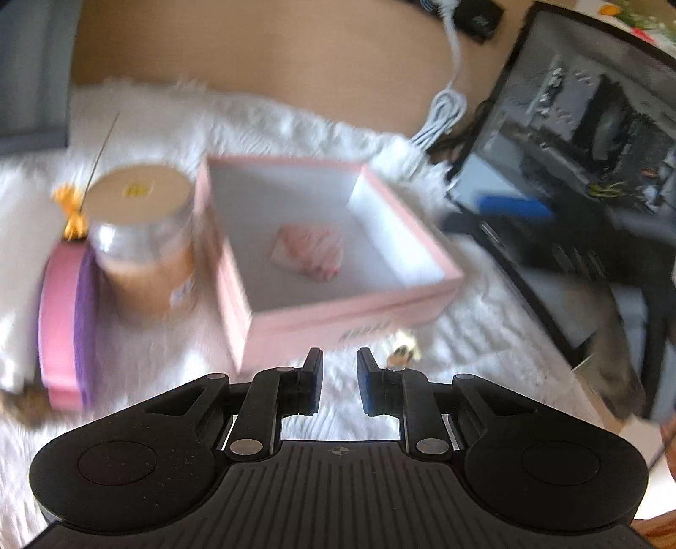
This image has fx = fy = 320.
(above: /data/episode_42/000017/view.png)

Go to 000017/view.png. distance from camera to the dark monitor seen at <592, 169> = 295 mm.
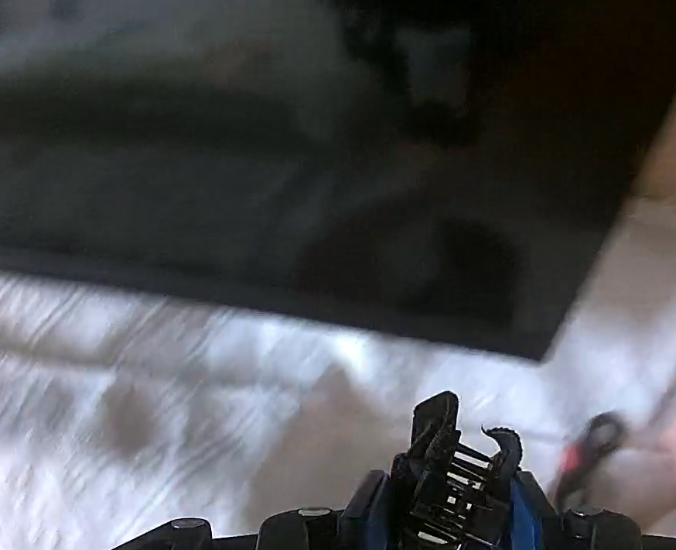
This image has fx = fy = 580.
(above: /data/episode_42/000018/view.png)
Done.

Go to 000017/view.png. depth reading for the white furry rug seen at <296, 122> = 409 mm.
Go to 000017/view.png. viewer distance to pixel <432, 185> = 498 mm.
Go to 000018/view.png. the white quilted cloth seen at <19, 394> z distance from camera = 248 mm.
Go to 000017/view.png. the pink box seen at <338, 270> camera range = 322 mm.
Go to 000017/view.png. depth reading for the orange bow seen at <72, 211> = 218 mm.
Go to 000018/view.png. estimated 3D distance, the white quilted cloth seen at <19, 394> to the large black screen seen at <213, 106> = 161 mm.
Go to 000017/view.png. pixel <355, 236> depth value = 376 mm.
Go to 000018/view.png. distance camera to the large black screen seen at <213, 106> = 232 mm.
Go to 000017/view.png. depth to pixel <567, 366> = 324 mm.
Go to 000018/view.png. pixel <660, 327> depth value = 357 mm.
